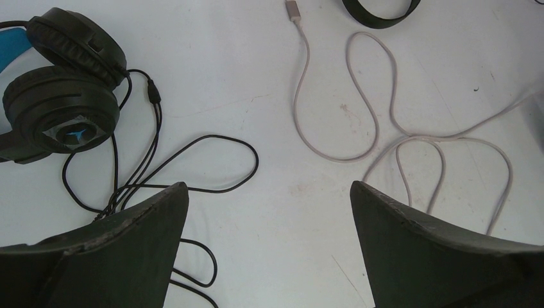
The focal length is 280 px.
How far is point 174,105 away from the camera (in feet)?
1.25

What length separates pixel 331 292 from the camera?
0.34 metres

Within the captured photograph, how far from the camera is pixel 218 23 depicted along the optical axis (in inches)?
16.92

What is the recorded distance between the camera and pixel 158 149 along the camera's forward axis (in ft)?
1.19

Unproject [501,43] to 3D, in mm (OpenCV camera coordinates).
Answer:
(411, -201, 494)

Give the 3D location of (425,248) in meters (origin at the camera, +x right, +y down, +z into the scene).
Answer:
(0.043, 0.026, 0.077)

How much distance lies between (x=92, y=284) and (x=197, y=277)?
11.15 inches

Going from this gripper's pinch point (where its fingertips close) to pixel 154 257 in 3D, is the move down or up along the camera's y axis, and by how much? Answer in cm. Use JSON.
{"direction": "down", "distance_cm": 2.2}

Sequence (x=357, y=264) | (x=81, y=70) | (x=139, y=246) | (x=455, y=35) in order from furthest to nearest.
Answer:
(x=455, y=35), (x=357, y=264), (x=81, y=70), (x=139, y=246)

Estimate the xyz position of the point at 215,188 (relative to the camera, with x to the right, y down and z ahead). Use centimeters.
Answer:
(-7.5, 4.4, 35.7)

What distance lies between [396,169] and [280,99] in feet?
0.65

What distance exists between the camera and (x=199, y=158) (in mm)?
366

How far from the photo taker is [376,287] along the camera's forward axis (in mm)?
113

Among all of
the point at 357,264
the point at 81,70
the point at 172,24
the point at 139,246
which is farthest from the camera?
the point at 172,24

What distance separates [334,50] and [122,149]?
346 mm

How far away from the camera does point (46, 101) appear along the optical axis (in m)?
0.26

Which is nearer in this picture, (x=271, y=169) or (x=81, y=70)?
(x=81, y=70)

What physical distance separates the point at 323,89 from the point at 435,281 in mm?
373

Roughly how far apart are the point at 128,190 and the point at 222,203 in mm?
116

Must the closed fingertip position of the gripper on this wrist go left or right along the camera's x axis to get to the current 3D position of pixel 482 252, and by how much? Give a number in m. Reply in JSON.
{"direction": "right", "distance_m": 0.046}

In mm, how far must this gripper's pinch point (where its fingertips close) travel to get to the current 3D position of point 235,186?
215

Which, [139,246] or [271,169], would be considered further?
[271,169]

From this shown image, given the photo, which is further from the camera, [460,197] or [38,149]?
[460,197]

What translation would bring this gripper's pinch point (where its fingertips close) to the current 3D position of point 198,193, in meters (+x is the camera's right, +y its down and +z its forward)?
(-0.094, 0.032, 0.203)

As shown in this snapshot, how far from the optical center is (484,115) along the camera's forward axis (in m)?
0.44

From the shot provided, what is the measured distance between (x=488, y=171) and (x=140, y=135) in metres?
0.51

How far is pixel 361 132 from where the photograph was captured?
407 mm
